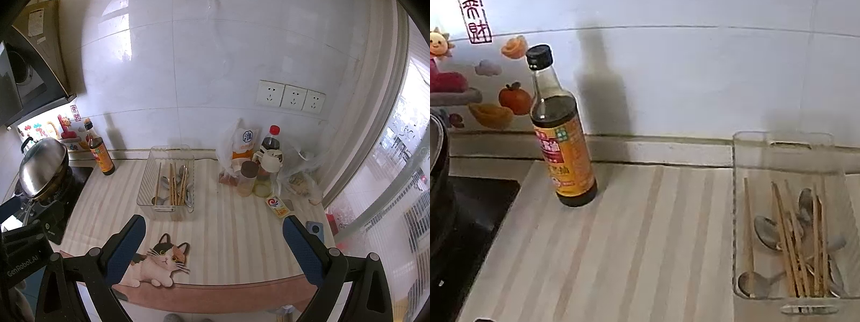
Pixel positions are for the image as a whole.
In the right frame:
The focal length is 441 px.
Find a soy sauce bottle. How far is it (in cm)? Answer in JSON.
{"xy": [558, 145], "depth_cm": 53.8}
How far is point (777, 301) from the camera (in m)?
0.392
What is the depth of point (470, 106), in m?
0.652
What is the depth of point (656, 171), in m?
0.664
